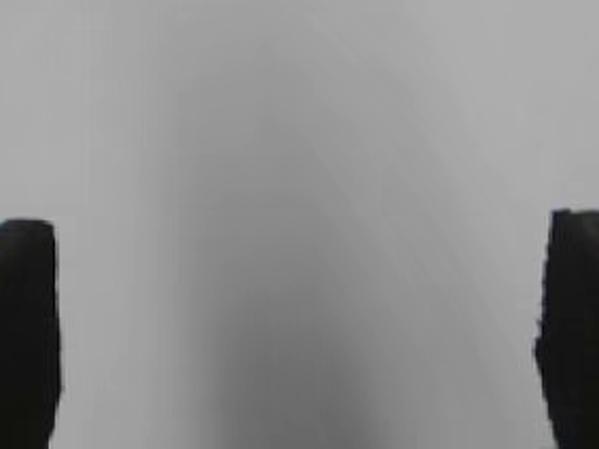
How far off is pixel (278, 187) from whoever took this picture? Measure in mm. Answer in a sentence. The camera sees pixel (278, 187) at a depth of 377 millimeters.
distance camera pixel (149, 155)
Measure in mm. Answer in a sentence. Pixel (149, 155) sits 380 millimeters from the camera.
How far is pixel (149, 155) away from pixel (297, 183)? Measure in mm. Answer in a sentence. Measured point to point, pixel (149, 155) and pixel (297, 183) are 55 millimeters apart.
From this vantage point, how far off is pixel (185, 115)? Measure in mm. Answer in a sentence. Pixel (185, 115) lies at roughly 384 millimeters from the camera.
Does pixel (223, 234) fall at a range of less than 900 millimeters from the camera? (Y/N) Y
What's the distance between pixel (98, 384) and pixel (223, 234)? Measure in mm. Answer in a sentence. The estimated distance from pixel (223, 234) to pixel (98, 384) is 65 millimeters.
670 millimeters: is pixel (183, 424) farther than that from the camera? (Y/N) N
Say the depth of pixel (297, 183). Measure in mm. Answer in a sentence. Pixel (297, 183) is at a depth of 377 millimeters.
